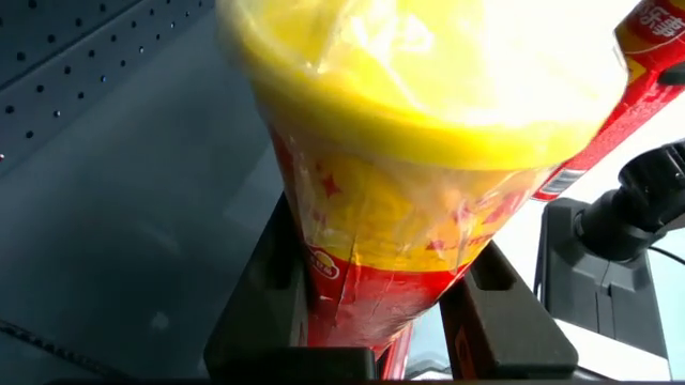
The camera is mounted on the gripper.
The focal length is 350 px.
farther one between the spot at pixel (176, 107) and the spot at pixel (530, 262)	the spot at pixel (530, 262)
the spot at pixel (630, 203) depth from viewpoint	441 mm
more distant: the spot at pixel (123, 35) or the spot at pixel (55, 289)	the spot at pixel (123, 35)
